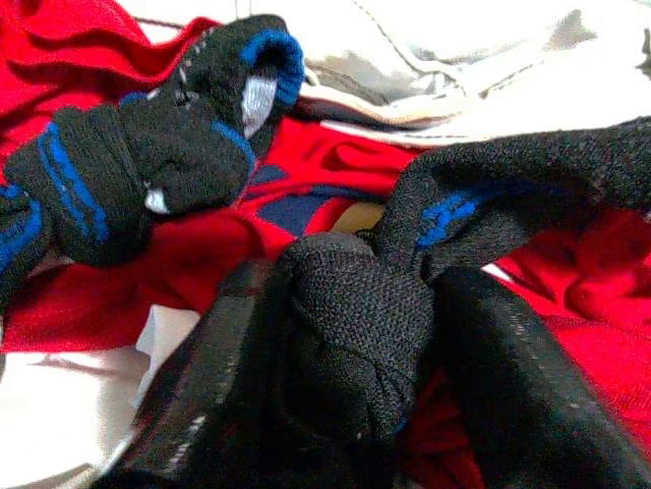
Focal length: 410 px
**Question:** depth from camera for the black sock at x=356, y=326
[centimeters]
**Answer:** Roughly 7.9 centimeters.

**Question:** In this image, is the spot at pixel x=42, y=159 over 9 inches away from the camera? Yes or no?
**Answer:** No.

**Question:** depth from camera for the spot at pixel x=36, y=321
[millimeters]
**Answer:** Roughly 128 millimeters.

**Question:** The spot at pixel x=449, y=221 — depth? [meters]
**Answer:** Roughly 0.094 meters.

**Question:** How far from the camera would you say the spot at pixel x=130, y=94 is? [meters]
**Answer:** Roughly 0.130 meters.

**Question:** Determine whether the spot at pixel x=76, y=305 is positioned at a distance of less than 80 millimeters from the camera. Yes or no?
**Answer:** No.

